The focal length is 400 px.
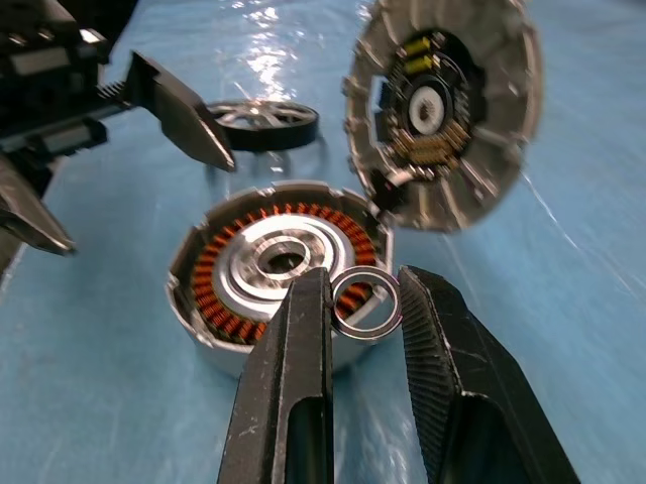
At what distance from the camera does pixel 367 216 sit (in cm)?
18.2

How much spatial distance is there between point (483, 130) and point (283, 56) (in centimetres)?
33.2

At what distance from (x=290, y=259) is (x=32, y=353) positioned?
135 mm

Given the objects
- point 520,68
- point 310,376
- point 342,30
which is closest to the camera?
point 310,376

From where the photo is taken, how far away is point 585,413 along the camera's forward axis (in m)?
0.145

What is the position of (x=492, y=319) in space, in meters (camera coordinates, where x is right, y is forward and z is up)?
(0.077, 0.177, -0.034)

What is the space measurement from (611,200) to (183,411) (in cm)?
24.6

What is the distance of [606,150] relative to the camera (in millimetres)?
251

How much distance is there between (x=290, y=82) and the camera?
1.191ft

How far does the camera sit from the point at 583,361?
0.521 ft

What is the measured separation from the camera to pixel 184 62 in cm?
42.6

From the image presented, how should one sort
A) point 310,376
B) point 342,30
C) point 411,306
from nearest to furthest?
point 310,376 → point 411,306 → point 342,30

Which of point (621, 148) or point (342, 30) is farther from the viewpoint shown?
point (342, 30)

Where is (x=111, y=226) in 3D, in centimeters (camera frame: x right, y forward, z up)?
(-13.2, 25.0, 1.1)

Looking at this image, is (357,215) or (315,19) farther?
(315,19)

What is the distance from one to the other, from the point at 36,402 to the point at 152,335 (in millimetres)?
54

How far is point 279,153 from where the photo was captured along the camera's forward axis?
286 millimetres

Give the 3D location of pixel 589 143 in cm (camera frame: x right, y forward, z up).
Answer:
(17.7, 25.8, 6.6)

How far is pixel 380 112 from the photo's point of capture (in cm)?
17.1

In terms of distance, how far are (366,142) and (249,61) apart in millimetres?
285

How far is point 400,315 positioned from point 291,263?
83 millimetres

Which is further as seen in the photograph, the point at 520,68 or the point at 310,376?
the point at 520,68

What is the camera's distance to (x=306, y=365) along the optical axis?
65mm
